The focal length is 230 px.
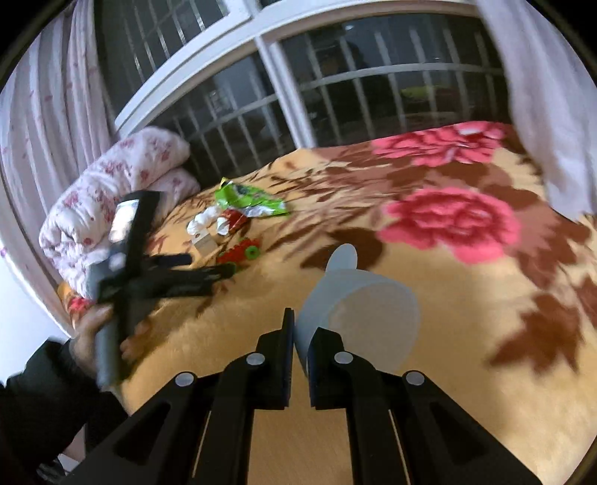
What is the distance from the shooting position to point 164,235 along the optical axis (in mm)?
526

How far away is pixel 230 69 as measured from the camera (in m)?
0.576

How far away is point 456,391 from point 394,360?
0.053 metres

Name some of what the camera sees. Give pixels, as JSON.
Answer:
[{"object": "pale grey bin", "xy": [360, 313]}]

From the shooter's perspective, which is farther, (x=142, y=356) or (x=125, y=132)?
(x=125, y=132)

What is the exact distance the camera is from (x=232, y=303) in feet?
0.869

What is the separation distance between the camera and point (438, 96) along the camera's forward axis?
458 millimetres

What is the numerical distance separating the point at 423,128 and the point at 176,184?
82.3cm

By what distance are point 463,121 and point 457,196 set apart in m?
0.456

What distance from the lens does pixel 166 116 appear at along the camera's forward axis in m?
0.755

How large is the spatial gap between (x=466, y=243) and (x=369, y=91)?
574 mm

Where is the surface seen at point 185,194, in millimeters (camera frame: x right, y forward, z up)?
(-402, 709, 227)

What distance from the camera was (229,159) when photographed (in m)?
0.853

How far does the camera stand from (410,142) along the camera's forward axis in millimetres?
466

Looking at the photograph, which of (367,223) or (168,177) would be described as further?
(168,177)

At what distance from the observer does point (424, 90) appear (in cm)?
46.3

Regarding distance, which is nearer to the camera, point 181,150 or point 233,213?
point 233,213

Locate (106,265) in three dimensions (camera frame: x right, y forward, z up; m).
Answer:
(-0.173, 0.150, -0.006)
